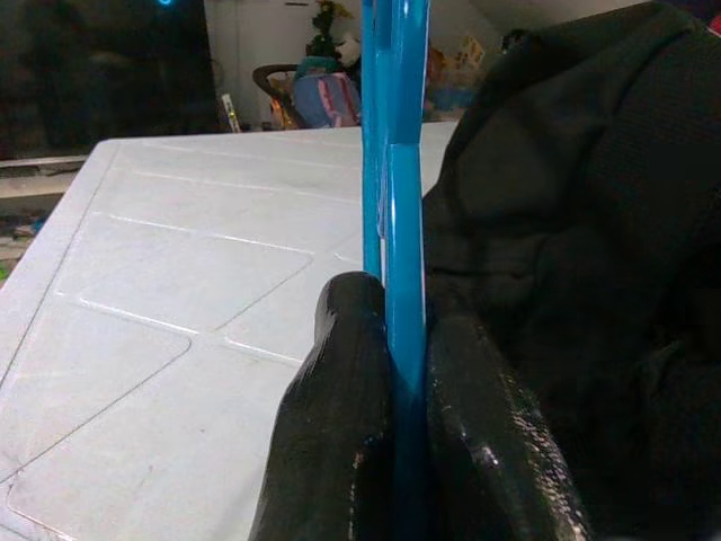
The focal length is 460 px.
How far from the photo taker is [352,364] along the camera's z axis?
0.215 feet

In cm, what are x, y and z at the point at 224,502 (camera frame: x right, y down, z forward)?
(-5.2, 8.5, 16.7)

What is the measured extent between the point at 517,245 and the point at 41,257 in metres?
0.333

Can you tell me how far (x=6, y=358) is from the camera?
23.4 centimetres

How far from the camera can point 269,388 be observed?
221mm

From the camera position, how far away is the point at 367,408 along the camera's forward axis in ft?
0.197

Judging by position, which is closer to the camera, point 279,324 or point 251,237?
point 279,324

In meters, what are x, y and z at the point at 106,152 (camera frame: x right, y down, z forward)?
(-0.346, -0.157, 0.607)

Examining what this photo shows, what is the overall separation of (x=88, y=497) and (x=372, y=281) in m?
0.153

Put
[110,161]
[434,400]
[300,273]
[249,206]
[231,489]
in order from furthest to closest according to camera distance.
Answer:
[110,161], [249,206], [300,273], [231,489], [434,400]

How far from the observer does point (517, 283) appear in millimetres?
230

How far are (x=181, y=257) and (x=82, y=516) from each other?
0.682 feet

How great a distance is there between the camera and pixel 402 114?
78 mm

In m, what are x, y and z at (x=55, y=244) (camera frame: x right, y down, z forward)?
(-0.243, -0.021, 0.356)

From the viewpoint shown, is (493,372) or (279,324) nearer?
(493,372)

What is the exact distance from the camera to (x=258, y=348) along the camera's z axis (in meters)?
0.247

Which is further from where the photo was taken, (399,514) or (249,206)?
(249,206)

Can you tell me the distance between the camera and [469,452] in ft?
0.188

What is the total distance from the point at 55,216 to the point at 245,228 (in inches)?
6.85

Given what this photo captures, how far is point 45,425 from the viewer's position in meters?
0.198

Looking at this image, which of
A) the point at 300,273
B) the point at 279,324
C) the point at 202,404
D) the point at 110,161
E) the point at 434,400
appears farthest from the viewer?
the point at 110,161

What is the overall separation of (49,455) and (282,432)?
0.586ft
